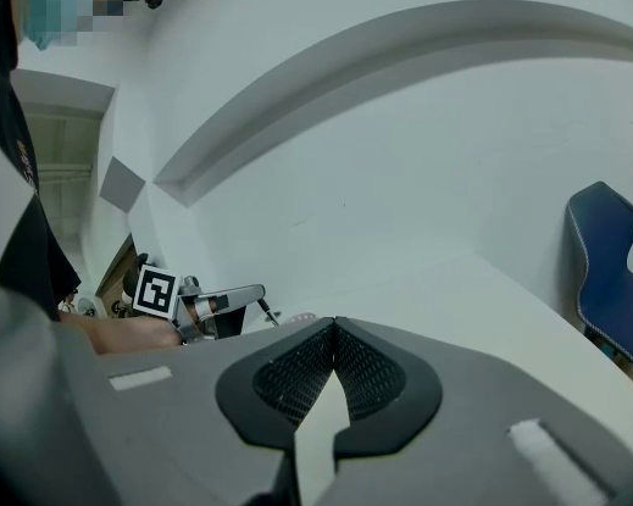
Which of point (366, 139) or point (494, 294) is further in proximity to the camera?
point (366, 139)

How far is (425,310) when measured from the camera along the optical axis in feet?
1.209

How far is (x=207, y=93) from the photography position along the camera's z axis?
0.458 m

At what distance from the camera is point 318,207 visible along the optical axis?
1.954ft

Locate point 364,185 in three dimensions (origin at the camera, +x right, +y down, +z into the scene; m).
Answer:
(0.143, -0.203, 0.522)

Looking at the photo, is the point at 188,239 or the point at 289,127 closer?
the point at 289,127

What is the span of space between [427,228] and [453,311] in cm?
26.4

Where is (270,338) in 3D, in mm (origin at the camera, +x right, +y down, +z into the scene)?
(-23, 43, 89)

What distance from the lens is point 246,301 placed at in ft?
0.935

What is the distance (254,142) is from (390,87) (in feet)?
1.707

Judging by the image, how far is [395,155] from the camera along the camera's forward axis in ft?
1.510

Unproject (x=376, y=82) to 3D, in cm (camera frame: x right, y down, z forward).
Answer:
(17.3, -52.6, 40.9)

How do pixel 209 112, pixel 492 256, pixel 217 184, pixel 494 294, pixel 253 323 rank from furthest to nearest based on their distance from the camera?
pixel 217 184, pixel 253 323, pixel 209 112, pixel 492 256, pixel 494 294

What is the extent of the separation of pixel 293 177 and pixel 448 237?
1.766 feet

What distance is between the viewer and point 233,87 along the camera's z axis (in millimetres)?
417

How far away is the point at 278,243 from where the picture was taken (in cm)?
69.2

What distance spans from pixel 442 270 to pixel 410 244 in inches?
4.81

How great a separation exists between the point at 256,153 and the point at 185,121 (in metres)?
0.312

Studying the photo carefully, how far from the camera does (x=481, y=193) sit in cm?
39.3

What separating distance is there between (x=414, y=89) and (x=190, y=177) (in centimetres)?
102.5

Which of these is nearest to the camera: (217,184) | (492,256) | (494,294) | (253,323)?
(494,294)

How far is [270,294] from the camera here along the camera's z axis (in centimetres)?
77.8

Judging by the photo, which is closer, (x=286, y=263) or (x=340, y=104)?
(x=340, y=104)
